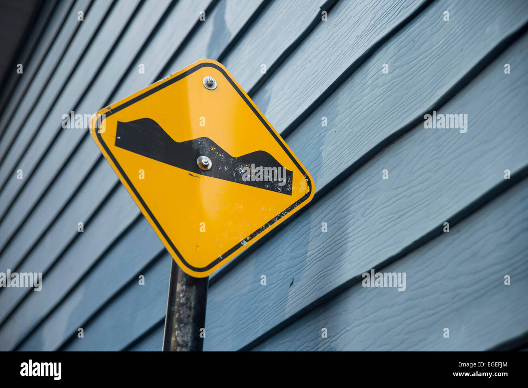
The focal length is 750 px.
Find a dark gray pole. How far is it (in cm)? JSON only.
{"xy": [185, 311], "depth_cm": 138.0}
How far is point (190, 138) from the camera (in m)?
1.54
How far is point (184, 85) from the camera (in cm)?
159.3
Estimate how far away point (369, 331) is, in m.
1.63
